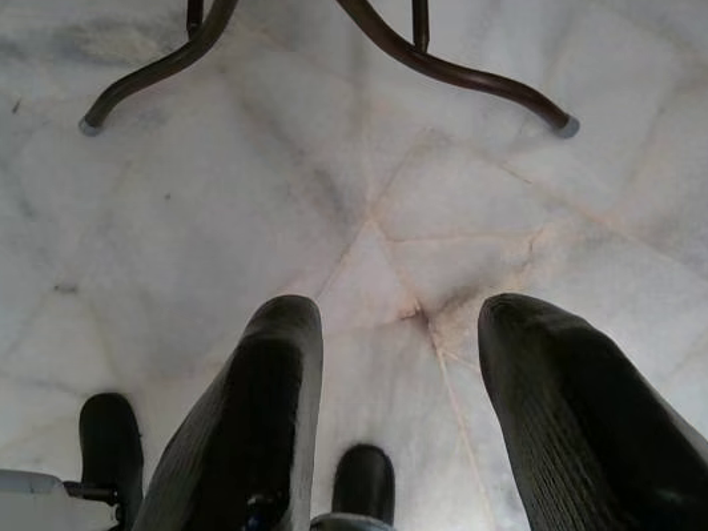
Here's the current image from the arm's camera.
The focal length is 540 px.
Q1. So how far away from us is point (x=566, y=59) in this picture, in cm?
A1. 74

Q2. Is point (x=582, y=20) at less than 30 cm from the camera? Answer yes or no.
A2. no

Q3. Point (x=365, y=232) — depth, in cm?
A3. 69

